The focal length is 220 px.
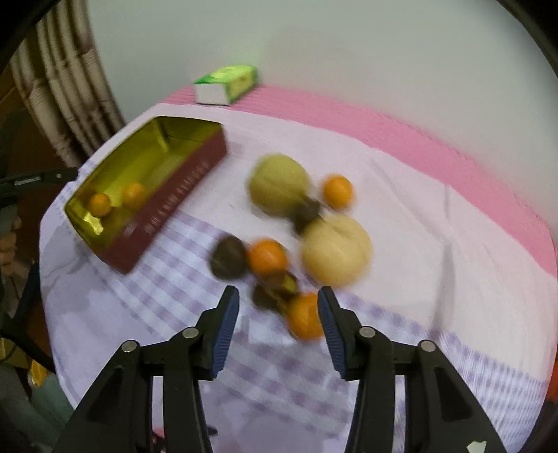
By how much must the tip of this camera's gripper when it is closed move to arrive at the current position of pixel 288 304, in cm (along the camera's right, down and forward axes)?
(0.7, 1.7, 3.6)

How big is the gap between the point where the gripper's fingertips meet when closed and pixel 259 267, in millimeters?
54

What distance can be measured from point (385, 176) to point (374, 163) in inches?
1.10

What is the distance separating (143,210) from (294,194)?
157 millimetres

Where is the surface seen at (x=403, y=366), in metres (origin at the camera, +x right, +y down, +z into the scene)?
(0.048, 0.050, 0.061)

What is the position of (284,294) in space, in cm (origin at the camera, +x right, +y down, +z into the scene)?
(0.5, 4.5, 16.2)

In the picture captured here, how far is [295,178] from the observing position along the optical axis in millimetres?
200

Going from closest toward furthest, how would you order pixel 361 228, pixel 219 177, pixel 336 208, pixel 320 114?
pixel 361 228 < pixel 336 208 < pixel 219 177 < pixel 320 114

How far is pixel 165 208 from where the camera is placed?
222 millimetres

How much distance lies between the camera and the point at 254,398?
147 mm

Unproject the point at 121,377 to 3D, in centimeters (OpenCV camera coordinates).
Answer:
(-5.6, 5.1, 4.9)

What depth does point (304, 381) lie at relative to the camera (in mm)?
154

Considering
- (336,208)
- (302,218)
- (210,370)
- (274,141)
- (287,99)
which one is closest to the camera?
(210,370)

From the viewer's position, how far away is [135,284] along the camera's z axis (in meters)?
0.198

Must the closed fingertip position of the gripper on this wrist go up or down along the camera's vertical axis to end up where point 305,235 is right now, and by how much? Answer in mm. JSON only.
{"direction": "up", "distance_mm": 38}

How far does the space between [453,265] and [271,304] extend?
8.41 inches

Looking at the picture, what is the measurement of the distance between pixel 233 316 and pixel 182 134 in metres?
0.335

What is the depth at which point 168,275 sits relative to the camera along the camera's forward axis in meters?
0.204

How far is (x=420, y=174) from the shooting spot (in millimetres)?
279

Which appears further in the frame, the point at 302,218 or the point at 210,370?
the point at 302,218

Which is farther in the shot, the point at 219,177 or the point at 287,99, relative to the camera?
the point at 287,99

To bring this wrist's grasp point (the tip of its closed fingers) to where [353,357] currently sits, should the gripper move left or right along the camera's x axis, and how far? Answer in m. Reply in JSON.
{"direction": "right", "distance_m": 0.026}

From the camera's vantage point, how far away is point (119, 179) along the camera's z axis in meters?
0.284

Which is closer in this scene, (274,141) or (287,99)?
(274,141)

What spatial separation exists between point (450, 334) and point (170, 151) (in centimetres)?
46.0

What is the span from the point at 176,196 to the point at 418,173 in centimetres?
35.2

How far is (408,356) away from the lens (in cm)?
6.2
